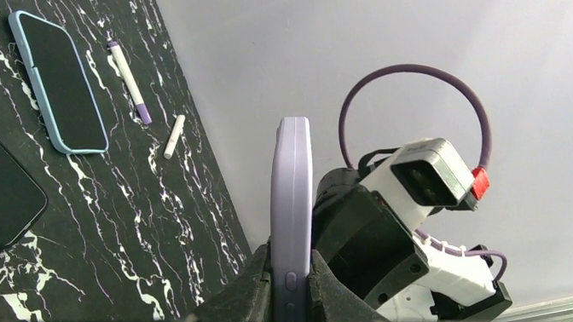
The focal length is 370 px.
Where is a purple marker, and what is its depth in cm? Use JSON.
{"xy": [114, 47], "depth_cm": 52.7}
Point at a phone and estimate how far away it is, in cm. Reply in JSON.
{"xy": [49, 54], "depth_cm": 39.5}
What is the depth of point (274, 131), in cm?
80.3
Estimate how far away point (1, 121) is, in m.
0.331
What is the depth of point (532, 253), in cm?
79.0
